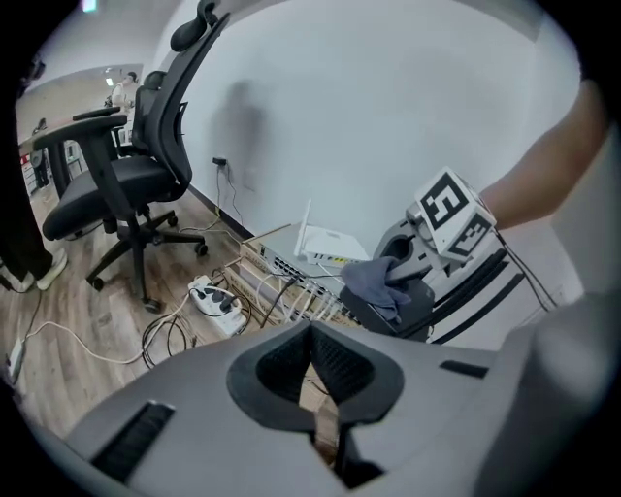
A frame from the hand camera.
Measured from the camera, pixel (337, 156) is 41.5 cm away.
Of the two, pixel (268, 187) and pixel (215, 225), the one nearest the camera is pixel (268, 187).
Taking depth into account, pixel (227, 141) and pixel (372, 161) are 75.1 cm apart.
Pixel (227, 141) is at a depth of 62.4 cm.
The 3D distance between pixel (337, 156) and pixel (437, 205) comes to 37.5 cm.
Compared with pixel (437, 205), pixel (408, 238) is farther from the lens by 6.5 cm.
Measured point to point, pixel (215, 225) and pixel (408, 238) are 106.0 cm apart.
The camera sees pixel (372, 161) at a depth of 37.1 cm.
